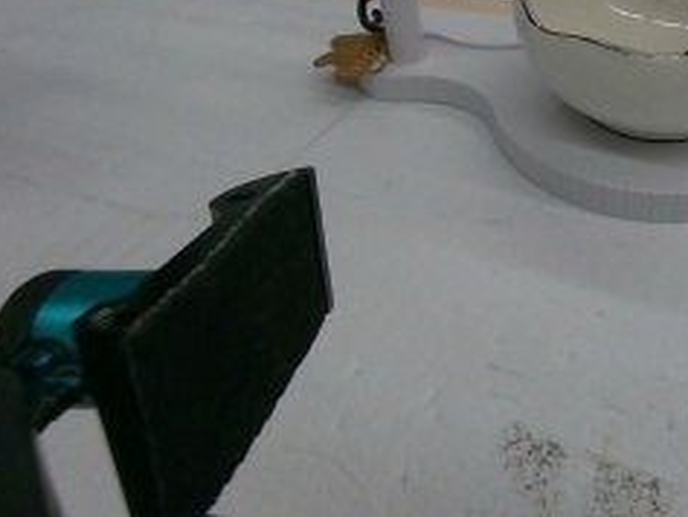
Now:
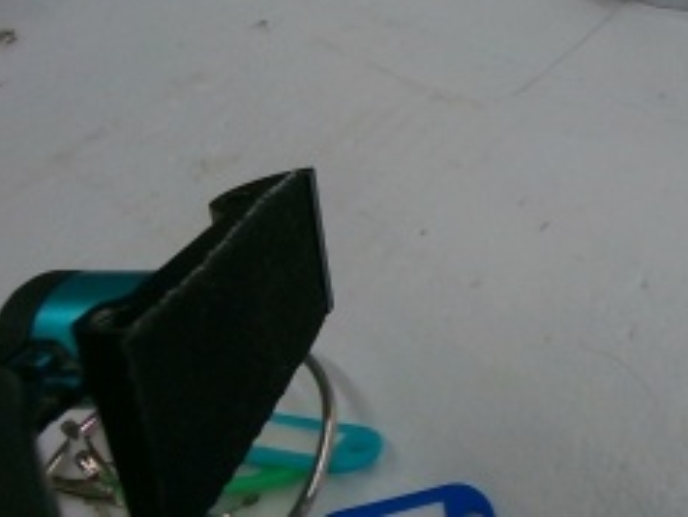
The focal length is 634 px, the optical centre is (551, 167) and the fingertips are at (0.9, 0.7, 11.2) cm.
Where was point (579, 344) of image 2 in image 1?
[284, 447]
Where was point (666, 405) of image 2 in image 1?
[372, 491]
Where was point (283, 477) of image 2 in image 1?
out of view
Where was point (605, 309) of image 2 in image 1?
[315, 404]
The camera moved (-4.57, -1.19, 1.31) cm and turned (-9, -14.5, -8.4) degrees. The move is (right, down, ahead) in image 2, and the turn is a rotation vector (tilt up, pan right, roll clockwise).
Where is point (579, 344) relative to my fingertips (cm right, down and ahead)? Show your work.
In image 1: (284, 447)
Lens distortion: small
With the camera's turn undone = (284, 447) rotated by (9, 14.5, 8.4) degrees = (440, 294)
Parallax in x = 440 - 579 = -139 px
Pixels from centre = 440 - 551 = -111 px
Depth = (focal length * move right - pixels from centre * move ahead) / parallax = (634 * (-4.57) - (-111) * 1.31) / (-139) = (-2897.38 - (-145.41)) / (-139) = -2751.97 / (-139) = 19.8 cm
Right of the camera = (x - centre x) * depth / focal length = (579 - 551) * 19.8 / 634 = 0.9 cm
Down from the camera = (y - centre y) * depth / focal length = (344 - 167) * 19.8 / 634 = 5.5 cm
Offset = (right, down, depth) - fingertips = (0.9, 5.5, 19.8) - (0.9, 0.7, 11.2) = (0.0, 4.8, 8.6) cm
Would closing now pinch that exact spot? no
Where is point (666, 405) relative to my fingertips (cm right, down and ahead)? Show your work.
In image 1: (372, 491)
Lens distortion: small
With the camera's turn undone = (372, 491) rotated by (9, 14.5, 8.4) degrees = (509, 348)
Parallax in x = 509 - 666 = -157 px
Pixels from centre = 509 - 551 = -42 px
Depth = (focal length * move right - pixels from centre * move ahead) / parallax = (634 * (-4.57) - (-42) * 1.31) / (-157) = (-2897.38 - (-55.02)) / (-157) = -2842.36 / (-157) = 18.1 cm
Right of the camera = (x - centre x) * depth / focal length = (666 - 551) * 18.1 / 634 = 3.3 cm
Down from the camera = (y - centre y) * depth / focal length = (405 - 167) * 18.1 / 634 = 6.8 cm
Offset = (right, down, depth) - fingertips = (3.3, 6.8, 18.1) - (0.9, 0.7, 11.2) = (2.4, 6.1, 6.9) cm
Would closing now pinch that exact spot? no
